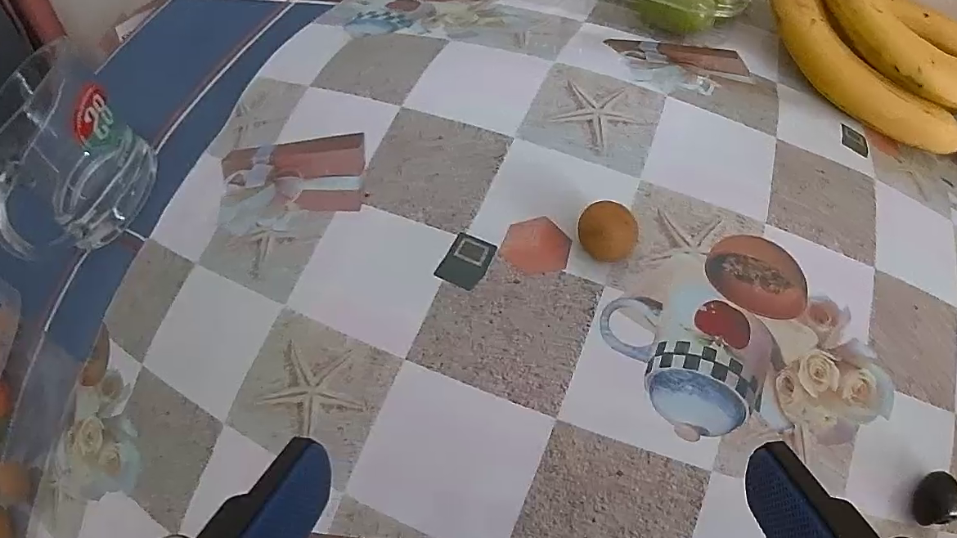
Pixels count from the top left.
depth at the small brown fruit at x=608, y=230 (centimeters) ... 20.3
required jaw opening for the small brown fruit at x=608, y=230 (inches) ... 1.0
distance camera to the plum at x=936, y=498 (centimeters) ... 15.3
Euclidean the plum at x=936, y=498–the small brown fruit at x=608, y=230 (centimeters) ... 19.2
